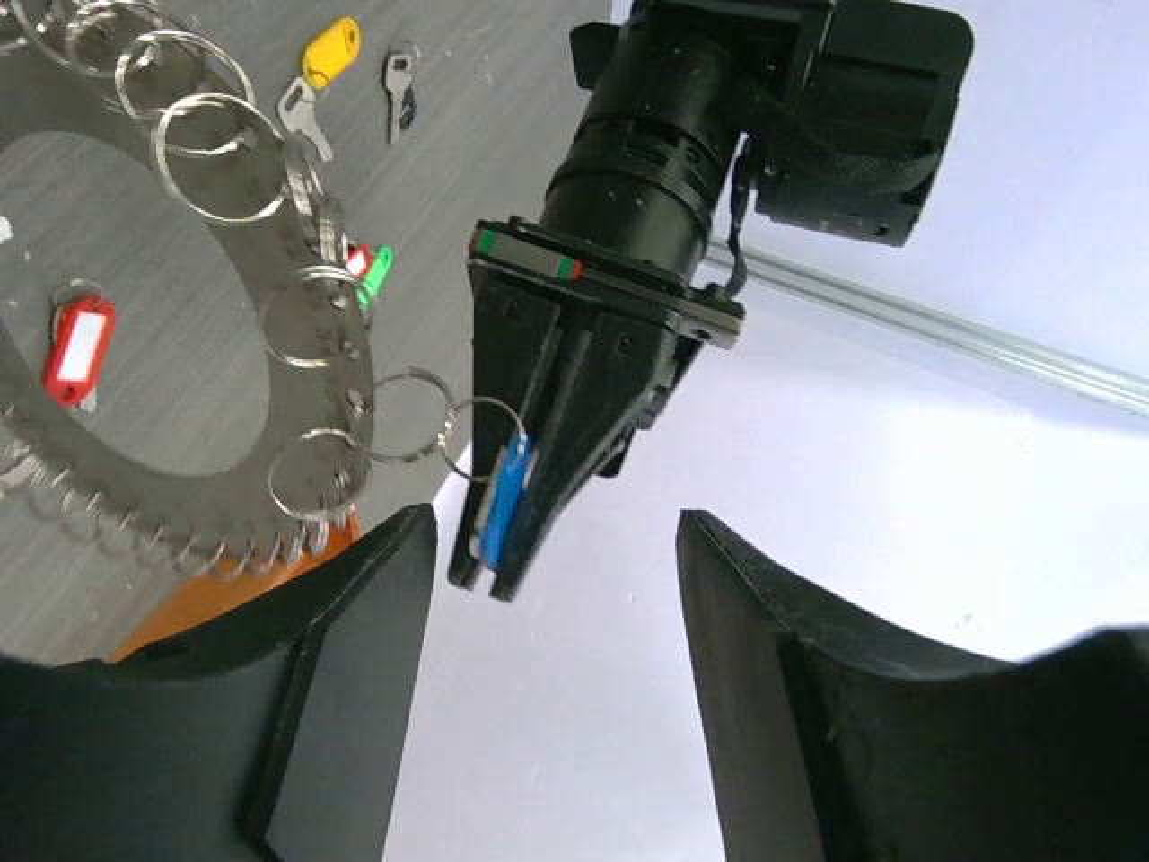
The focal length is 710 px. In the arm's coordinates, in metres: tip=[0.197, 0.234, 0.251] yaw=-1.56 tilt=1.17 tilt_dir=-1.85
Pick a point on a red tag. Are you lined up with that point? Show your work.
Red tag: at (81, 347)
Where the gripper would land, going straight down: left of the picture
Gap right in the picture ≈ 0.022 m
Gap up in the picture ≈ -0.105 m
Picture right, in the arm's axes = (cos(yaw), sin(yaw)) = (cos(-1.56), sin(-1.56)) = (0.011, -1.000)
Picture up, in the arm's axes = (-sin(yaw), cos(yaw)) = (1.000, 0.011)
Move = gap right × picture right + gap up × picture up = 0.022 × (0.011, -1.000) + (-0.105) × (1.000, 0.011) = (-0.105, -0.023) m
Target = tip + move = (0.197, 0.234) + (-0.105, -0.023) = (0.092, 0.211) m
Length of the move = √((-0.105)² + (-0.023)²) = 0.107 m
Lined up (within 0.02 m)? 0.107 ≥ 0.02, so no
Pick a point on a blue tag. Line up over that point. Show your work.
Blue tag: at (507, 501)
Where the gripper would land, going straight down: left of the picture
Gap right in the picture ≈ 0.007 m
Gap up in the picture ≈ -0.020 m
Picture right, in the arm's axes = (cos(yaw), sin(yaw)) = (cos(-1.56), sin(-1.56)) = (0.011, -1.000)
Picture up, in the arm's axes = (-sin(yaw), cos(yaw)) = (1.000, 0.011)
Move = gap right × picture right + gap up × picture up = 0.007 × (0.011, -1.000) + (-0.020) × (1.000, 0.011) = (-0.020, -0.007) m
Target = tip + move = (0.197, 0.234) + (-0.020, -0.007) = (0.177, 0.227) m
Length of the move = √((-0.020)² + (-0.007)²) = 0.021 m
Lined up before the move (within 0.02 m)? 0.021 ≥ 0.02, so no
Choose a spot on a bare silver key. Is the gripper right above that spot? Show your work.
Bare silver key: at (397, 90)
Where the gripper would land, going straight down: left of the picture
Gap right in the picture ≈ 0.257 m
Gap up in the picture ≈ -0.154 m
Picture right, in the arm's axes = (cos(yaw), sin(yaw)) = (cos(-1.56), sin(-1.56)) = (0.011, -1.000)
Picture up, in the arm's axes = (-sin(yaw), cos(yaw)) = (1.000, 0.011)
Move = gap right × picture right + gap up × picture up = 0.257 × (0.011, -1.000) + (-0.154) × (1.000, 0.011) = (-0.151, -0.259) m
Target = tip + move = (0.197, 0.234) + (-0.151, -0.259) = (0.046, -0.025) m
Length of the move = √((-0.151)² + (-0.259)²) = 0.300 m
Lined up (within 0.02 m)? 0.300 ≥ 0.02, so no
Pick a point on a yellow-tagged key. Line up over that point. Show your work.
Yellow-tagged key: at (329, 47)
Where the gripper would land, going straight down: left of the picture
Gap right in the picture ≈ 0.216 m
Gap up in the picture ≈ -0.098 m
Picture right, in the arm's axes = (cos(yaw), sin(yaw)) = (cos(-1.56), sin(-1.56)) = (0.011, -1.000)
Picture up, in the arm's axes = (-sin(yaw), cos(yaw)) = (1.000, 0.011)
Move = gap right × picture right + gap up × picture up = 0.216 × (0.011, -1.000) + (-0.098) × (1.000, 0.011) = (-0.096, -0.217) m
Target = tip + move = (0.197, 0.234) + (-0.096, -0.217) = (0.101, 0.017) m
Length of the move = √((-0.096)² + (-0.217)²) = 0.237 m
Lined up before the move (within 0.02 m)? 0.237 ≥ 0.02, so no
